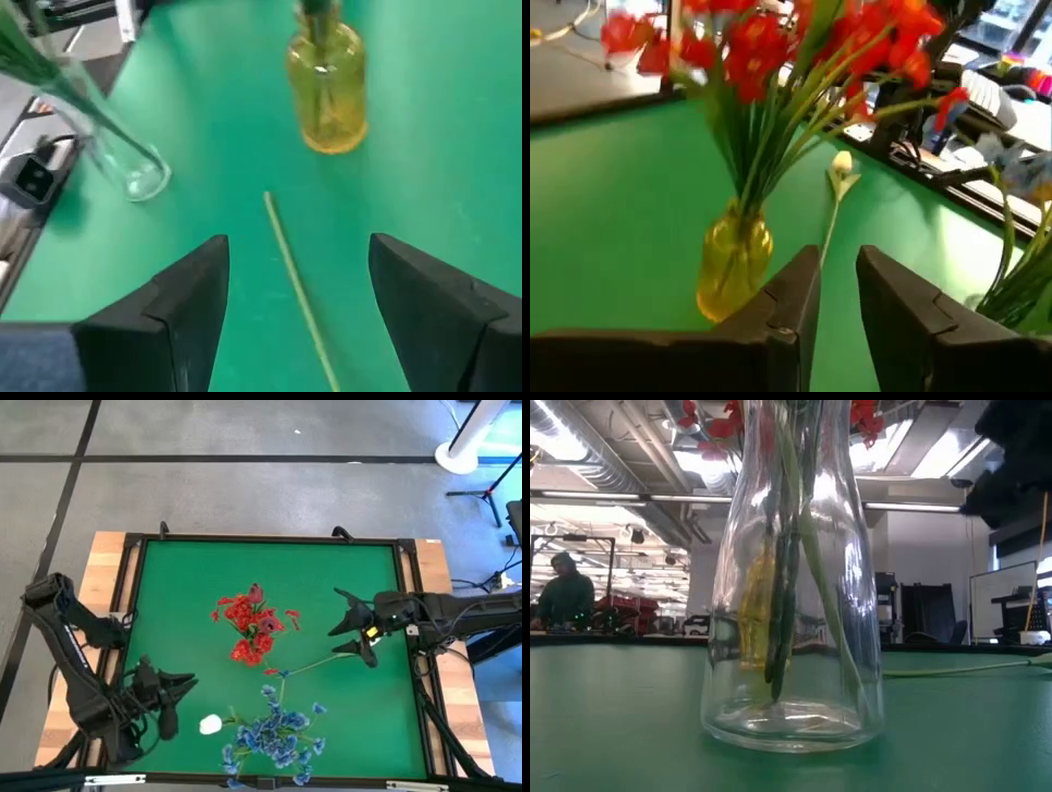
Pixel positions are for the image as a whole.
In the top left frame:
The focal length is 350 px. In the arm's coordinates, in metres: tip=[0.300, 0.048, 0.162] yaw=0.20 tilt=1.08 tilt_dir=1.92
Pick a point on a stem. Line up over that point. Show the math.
Stem: at (294, 277)
Going straight down, the gripper lands at: (344, 375)
Offset right in the image ≈ -0.028 m
Offset up in the image ≈ 0.071 m
Image right, in the arm's axes = (cos(yaw), sin(yaw)) = (cos(0.20), sin(0.20)) = (0.980, 0.199)
Image up, in the arm's axes = (-sin(yaw), cos(yaw)) = (-0.199, 0.980)
Move = offset right × image right + offset up × image up = -0.028 × (0.980, 0.199) + 0.071 × (-0.199, 0.980) = (-0.042, 0.064) m
Goal = tip + move = (0.300, 0.048) + (-0.042, 0.064) = (0.258, 0.112) m
Distance to move = √((-0.042)² + 0.064²) = 0.077 m
Lined up to begin with (within 0.02 m)? 0.077 ≥ 0.02, so no
